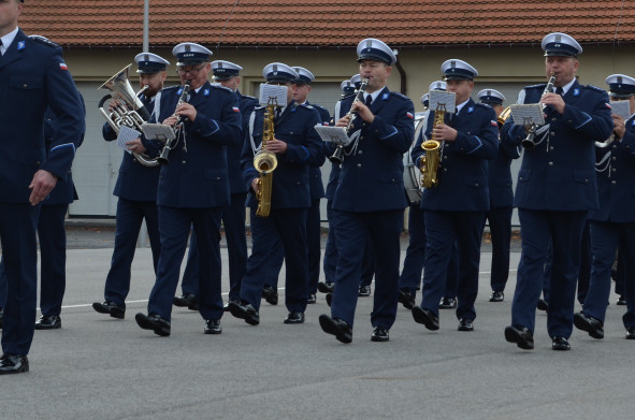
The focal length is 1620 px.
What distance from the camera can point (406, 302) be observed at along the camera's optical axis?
14.0 meters

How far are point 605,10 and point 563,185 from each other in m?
21.4

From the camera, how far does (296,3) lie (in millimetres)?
33490

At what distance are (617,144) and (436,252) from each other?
1.62m

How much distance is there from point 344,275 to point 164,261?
53.2 inches

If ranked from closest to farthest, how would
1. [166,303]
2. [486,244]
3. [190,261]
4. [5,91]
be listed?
[5,91], [166,303], [190,261], [486,244]

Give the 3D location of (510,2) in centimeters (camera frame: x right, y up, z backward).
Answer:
(388, 416, -3226)

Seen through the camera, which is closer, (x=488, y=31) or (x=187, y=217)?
(x=187, y=217)

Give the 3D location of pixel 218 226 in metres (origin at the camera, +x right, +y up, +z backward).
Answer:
(-0.75, -0.12, -12.26)

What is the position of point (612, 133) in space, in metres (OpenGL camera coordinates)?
(2.08, 0.54, -11.31)

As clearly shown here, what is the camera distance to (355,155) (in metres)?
11.4

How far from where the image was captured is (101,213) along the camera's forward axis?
117 feet

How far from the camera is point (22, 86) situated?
9.16m

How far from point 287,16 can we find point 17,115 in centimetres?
2441

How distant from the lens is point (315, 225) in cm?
1497

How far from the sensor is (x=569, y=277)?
10945mm

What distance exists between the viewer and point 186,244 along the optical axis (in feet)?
38.1

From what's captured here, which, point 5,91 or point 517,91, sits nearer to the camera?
point 5,91

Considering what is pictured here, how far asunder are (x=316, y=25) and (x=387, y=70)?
21.6 metres

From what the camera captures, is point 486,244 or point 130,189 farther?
point 486,244

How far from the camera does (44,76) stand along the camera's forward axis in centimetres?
921

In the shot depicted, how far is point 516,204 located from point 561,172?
575 millimetres

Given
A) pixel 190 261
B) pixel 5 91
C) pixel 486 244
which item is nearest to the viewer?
pixel 5 91
